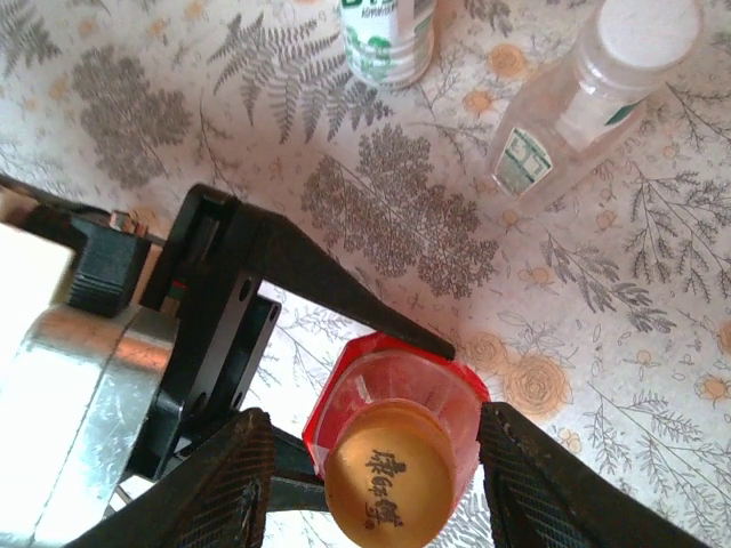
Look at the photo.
Input: From the camera's view, the space between the white bottle at [386, 33] and the labelled bottle at [579, 105] lies on which side of the white bottle at [386, 33], right or left?
Output: right
Input: When rendering a z-buffer whose values increase with distance from the camera, which has the smaller value, the white cap at [648, 34] or the white bottle at [386, 33]?
Output: the white cap
Input: Which direction in the picture, right or left, would the labelled bottle at [579, 105] travel if it were pushed directly toward the gripper?
Output: left
Input: Measured horizontally, which is nearer the left border of the photo: the white cap at [648, 34] or the white bottle at [386, 33]?
Output: the white bottle
Input: For a time-of-flight sensor at the lens, would the white bottle at [386, 33] or the white cap at [648, 34] return its echo earlier? Answer the white cap at [648, 34] or the white bottle at [386, 33].
Output: the white cap
